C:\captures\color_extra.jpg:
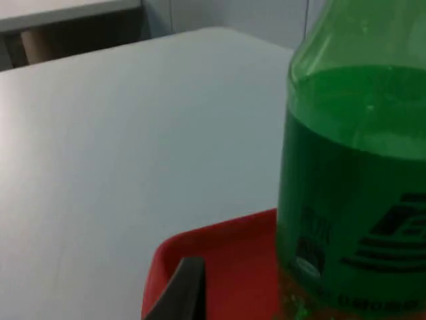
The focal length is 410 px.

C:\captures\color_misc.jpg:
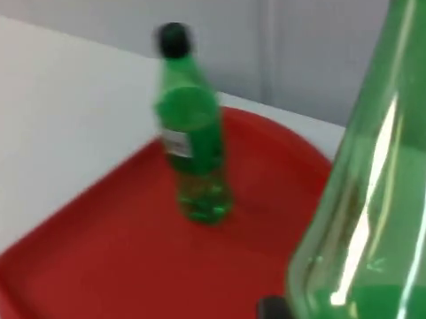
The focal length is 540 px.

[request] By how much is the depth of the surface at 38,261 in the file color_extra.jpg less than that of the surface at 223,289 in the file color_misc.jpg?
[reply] 10.4 in.
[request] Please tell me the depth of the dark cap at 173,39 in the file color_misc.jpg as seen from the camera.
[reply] 17.3 in.
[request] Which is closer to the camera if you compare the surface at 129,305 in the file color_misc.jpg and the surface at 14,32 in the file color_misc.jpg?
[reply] The surface at 129,305 in the file color_misc.jpg.
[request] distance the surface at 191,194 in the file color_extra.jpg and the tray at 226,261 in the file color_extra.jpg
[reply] 3.4 in.
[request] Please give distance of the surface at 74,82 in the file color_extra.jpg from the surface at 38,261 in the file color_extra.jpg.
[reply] 13.4 in.
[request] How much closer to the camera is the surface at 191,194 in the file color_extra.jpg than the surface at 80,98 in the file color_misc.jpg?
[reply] 17.4 in.
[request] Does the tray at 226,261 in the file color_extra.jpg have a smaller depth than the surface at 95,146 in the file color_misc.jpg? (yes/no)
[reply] Yes.
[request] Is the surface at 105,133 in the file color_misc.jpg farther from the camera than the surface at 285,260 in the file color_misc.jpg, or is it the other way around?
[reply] The surface at 105,133 in the file color_misc.jpg.
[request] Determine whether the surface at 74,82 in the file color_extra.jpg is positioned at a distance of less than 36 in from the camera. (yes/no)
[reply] Yes.
